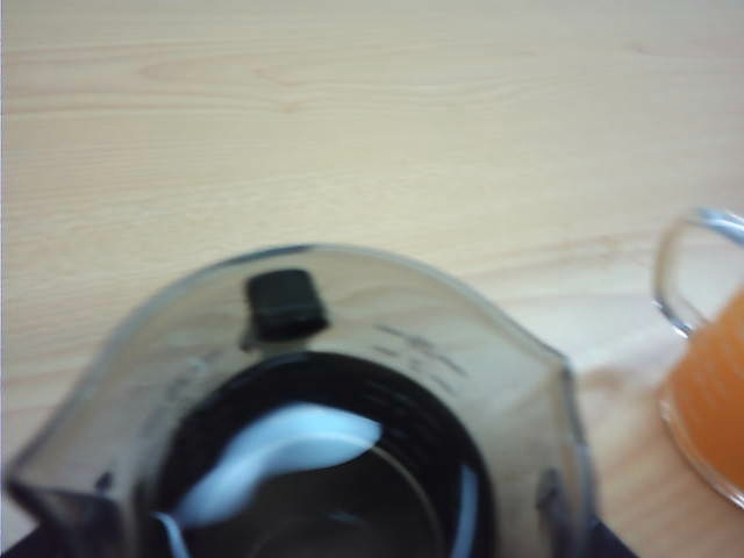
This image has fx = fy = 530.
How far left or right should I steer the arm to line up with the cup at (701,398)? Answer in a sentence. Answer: Relative to the jaws, the side-to-side position of the cup at (701,398) is 3.4 inches right.
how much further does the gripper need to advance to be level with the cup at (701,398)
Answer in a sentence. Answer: Projected onto the approach axis, the distance from the fingertips to the cup at (701,398) comes to 1.4 inches.
